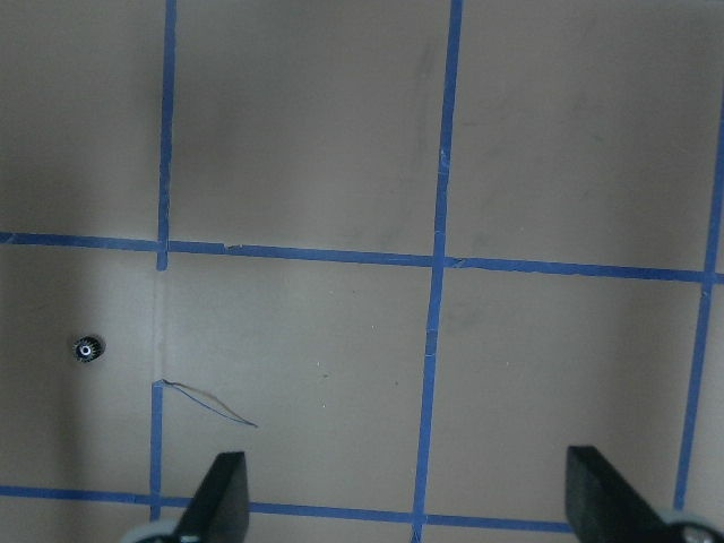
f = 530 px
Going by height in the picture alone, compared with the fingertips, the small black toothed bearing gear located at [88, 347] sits higher.
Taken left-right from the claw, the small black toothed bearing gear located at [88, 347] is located 25.9 centimetres to the left.
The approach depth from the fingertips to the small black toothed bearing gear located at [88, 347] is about 30.5 centimetres.
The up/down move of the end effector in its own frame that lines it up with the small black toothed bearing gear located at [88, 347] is 4.5 centimetres down.
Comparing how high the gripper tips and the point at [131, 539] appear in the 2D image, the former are higher.
